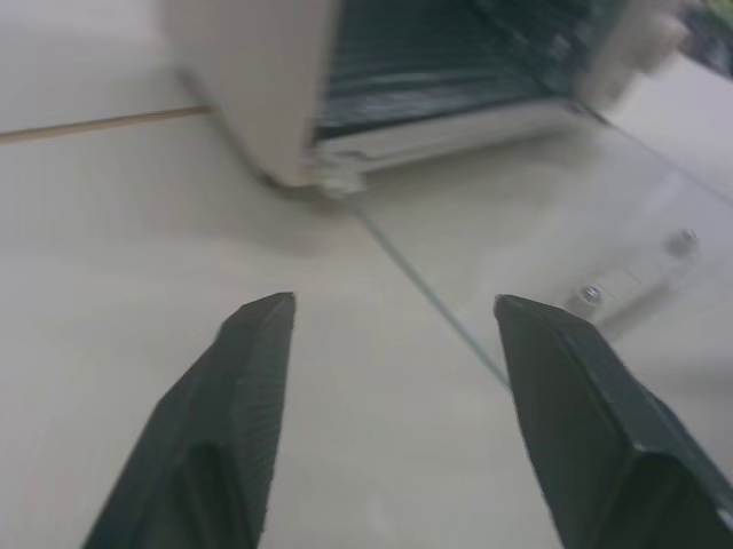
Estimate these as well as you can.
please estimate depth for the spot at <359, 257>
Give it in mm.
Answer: 206 mm
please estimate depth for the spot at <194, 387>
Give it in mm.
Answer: 65 mm
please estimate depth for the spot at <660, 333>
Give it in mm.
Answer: 211 mm
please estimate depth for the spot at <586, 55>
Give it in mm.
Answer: 312 mm
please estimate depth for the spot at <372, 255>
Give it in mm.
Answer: 209 mm
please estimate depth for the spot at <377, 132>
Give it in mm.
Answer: 226 mm
